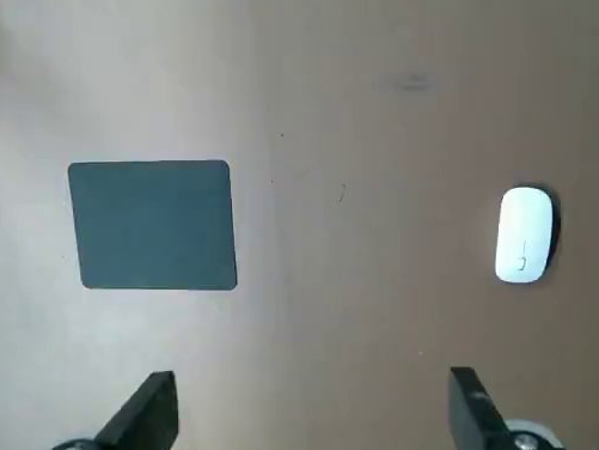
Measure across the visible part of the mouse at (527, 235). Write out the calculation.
True size ≈ 11.3 cm
Opposite edges: (523, 283), (533, 185)
Apparent size = √((533 - 523)² + (283 - 185)²) = 99 px
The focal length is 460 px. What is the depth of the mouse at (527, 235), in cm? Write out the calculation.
Depth = focal length × true size / apparent size = 460 × 11.3 / 99 = 52.5 cm
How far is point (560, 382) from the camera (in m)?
0.56
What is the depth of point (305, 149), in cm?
54.5
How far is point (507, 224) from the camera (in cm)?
52.0
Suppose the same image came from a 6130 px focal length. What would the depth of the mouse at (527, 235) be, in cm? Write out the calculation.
Depth = focal length × true size / apparent size = 6130 × 11.3 / 99 = 699.7 cm
